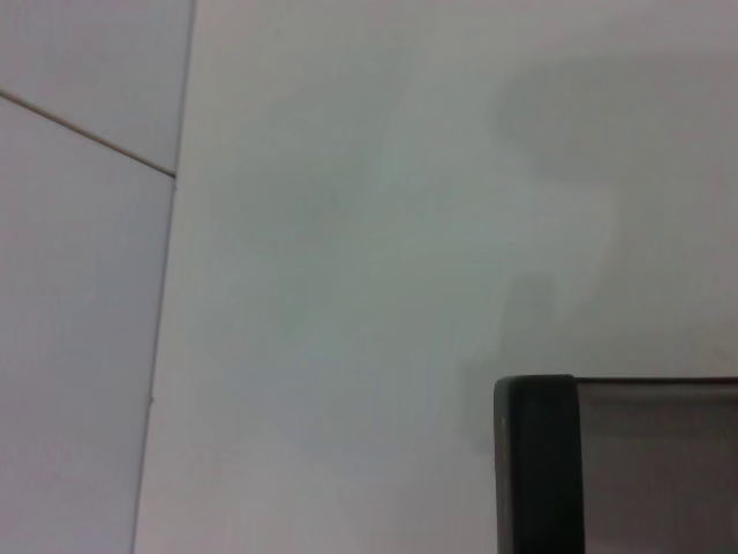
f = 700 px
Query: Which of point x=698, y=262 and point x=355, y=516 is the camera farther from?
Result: point x=355, y=516
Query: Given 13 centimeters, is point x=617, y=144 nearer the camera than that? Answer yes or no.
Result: no
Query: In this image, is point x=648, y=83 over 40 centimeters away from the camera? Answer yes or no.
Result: no
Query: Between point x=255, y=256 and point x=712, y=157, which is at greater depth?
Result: point x=255, y=256
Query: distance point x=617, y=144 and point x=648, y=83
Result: 2.9 centimeters
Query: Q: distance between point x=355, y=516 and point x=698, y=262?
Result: 18.5 centimeters
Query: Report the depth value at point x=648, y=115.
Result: 30.0 centimeters
